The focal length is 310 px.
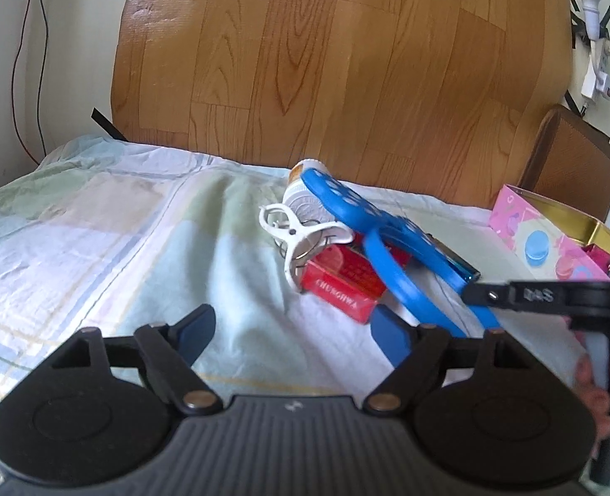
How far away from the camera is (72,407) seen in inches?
1.84

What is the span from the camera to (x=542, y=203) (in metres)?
0.424

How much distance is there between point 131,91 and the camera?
1.240ft

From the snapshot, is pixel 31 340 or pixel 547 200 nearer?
pixel 31 340

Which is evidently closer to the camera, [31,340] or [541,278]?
[31,340]

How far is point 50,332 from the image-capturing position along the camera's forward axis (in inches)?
5.28

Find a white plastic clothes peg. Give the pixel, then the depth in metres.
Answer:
[299, 240], 0.228 metres

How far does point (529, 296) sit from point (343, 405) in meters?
0.162

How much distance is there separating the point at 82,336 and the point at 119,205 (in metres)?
0.247

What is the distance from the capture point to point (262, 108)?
401mm

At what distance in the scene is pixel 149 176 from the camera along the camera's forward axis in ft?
1.190

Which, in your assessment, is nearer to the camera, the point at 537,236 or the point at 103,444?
the point at 103,444

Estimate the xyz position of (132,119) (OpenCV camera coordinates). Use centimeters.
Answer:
(-26.8, -20.0, 40.3)

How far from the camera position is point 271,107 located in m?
0.401

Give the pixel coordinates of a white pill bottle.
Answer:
(300, 188)

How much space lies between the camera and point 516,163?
0.449 m

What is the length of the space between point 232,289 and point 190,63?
348mm

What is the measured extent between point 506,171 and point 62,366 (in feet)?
1.981

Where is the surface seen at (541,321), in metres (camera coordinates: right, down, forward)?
(0.229, 0.073, 0.232)
